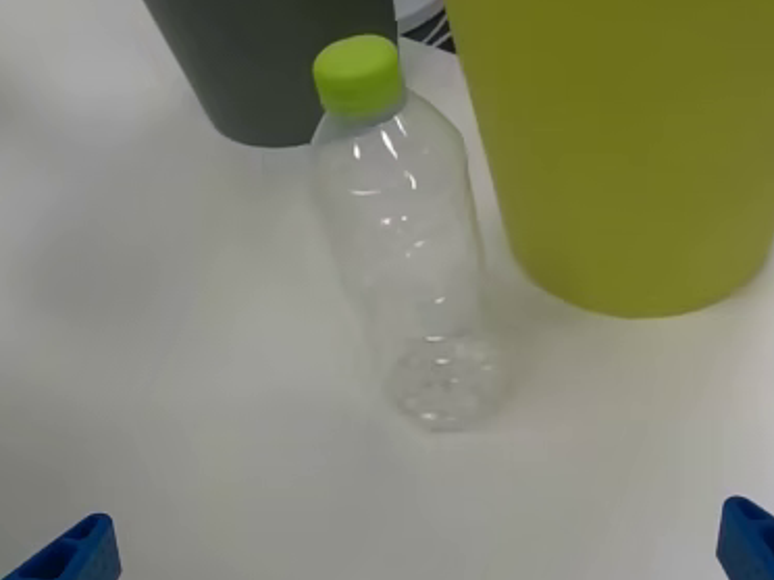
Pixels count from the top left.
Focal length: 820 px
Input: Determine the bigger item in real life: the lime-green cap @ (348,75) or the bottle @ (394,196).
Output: the bottle
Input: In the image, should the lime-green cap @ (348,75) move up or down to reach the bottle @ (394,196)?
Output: down
